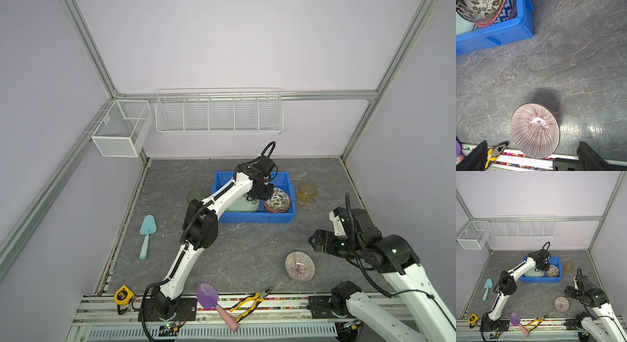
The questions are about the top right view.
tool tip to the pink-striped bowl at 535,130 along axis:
13.6 cm
